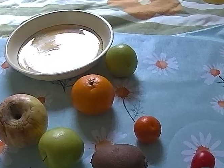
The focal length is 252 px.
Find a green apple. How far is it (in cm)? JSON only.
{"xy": [61, 149], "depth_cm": 28.5}
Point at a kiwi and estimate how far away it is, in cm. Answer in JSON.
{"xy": [118, 163], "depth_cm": 28.6}
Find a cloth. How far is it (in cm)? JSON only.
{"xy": [195, 112], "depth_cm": 37.2}
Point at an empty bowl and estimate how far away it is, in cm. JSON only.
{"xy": [58, 50], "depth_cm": 45.3}
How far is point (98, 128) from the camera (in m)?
0.355
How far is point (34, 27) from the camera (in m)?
0.484
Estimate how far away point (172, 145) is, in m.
0.337
